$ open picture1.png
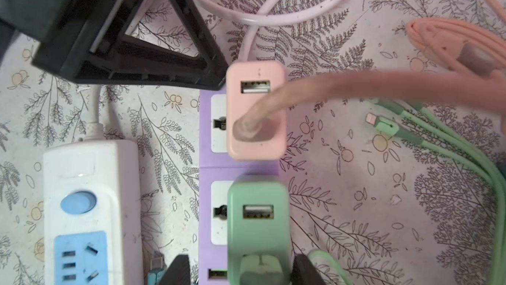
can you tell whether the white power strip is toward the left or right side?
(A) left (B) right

(A)

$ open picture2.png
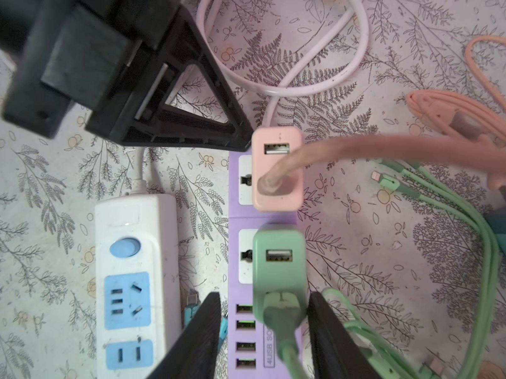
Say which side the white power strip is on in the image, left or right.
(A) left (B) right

(A)

